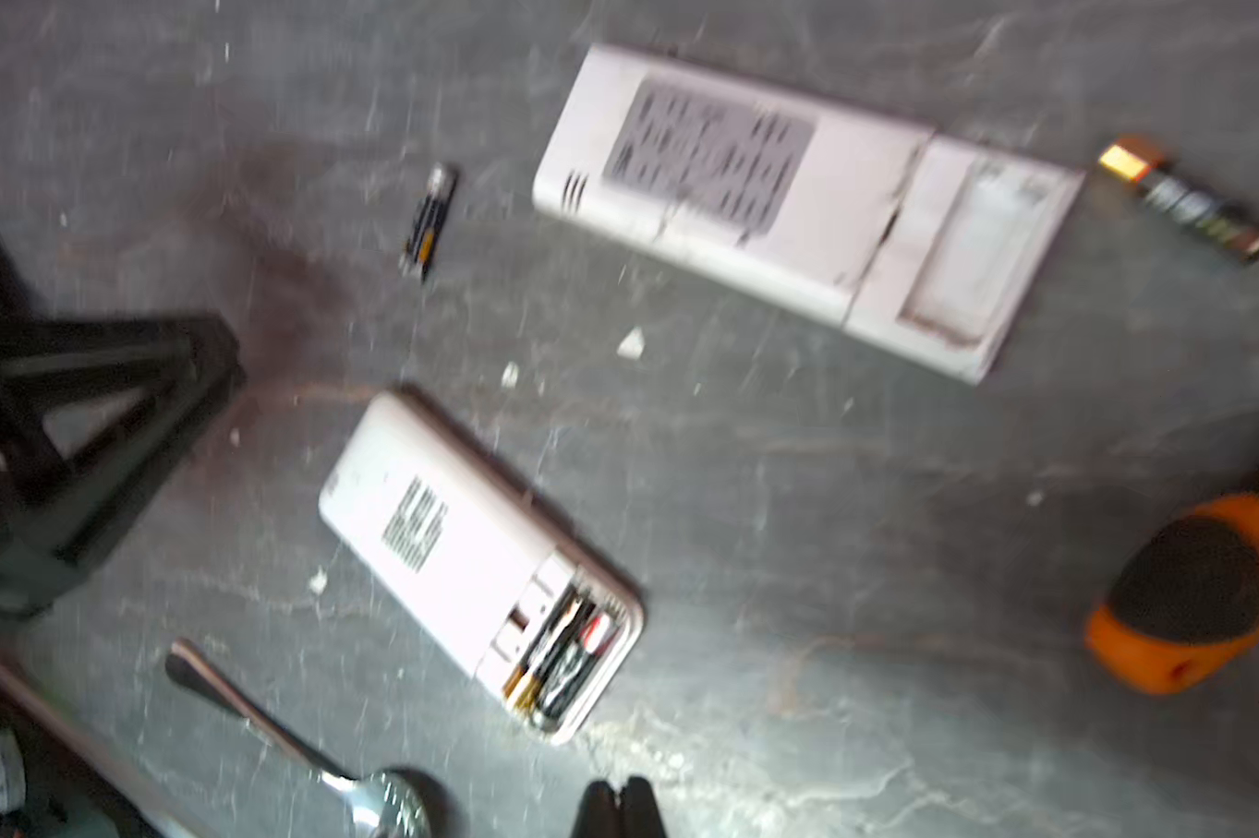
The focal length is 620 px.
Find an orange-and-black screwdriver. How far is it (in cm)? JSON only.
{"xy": [1239, 548], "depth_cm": 13.5}
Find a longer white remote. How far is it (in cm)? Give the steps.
Location: (797, 202)
Opposite edges: (567, 99), (1032, 280)
Apparent span = sqrt((1032 - 567)**2 + (280 - 99)**2) = 499 px
Actual span ~ 15.1 cm
Depth = focal length * actual span / apparent span = 620 * 15.1 / 499 = 18.8 cm
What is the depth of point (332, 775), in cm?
24.5
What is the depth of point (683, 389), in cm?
20.8
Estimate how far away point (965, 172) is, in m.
0.17
